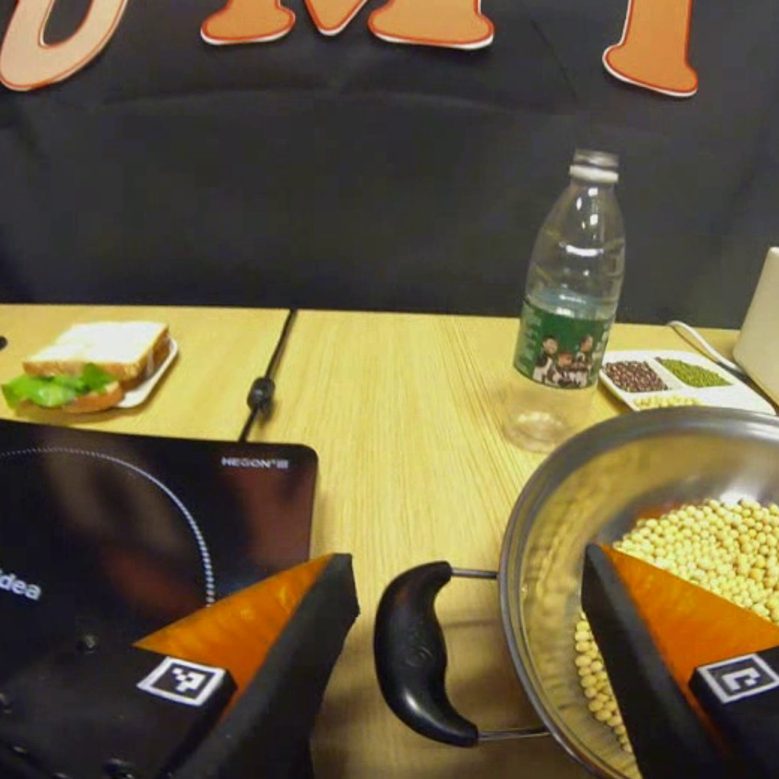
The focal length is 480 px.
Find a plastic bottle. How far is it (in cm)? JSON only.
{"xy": [574, 277], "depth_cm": 22.3}
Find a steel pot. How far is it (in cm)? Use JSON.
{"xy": [688, 453], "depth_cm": 26.6}
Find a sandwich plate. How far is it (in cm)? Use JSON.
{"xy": [141, 390], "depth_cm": 33.0}
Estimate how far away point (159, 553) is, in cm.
15.4
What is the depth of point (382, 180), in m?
0.554
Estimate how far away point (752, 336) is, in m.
0.474
